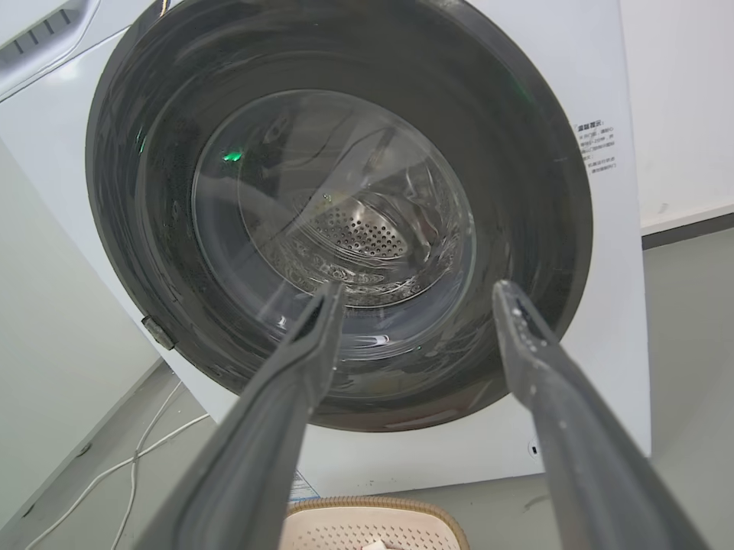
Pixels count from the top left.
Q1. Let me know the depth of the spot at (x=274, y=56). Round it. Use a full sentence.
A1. The camera sees the spot at (x=274, y=56) at a depth of 31 cm.

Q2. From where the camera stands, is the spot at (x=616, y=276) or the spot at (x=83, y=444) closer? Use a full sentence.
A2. Weighing the spot at (x=616, y=276) against the spot at (x=83, y=444) for camera distance, the nearer is the spot at (x=616, y=276).

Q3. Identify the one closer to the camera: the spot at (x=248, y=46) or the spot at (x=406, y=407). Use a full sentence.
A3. Out of the spot at (x=248, y=46) and the spot at (x=406, y=407), closest to the camera is the spot at (x=248, y=46).

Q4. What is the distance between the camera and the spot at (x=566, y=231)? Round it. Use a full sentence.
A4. In this image, the depth of the spot at (x=566, y=231) is roughly 29 cm.

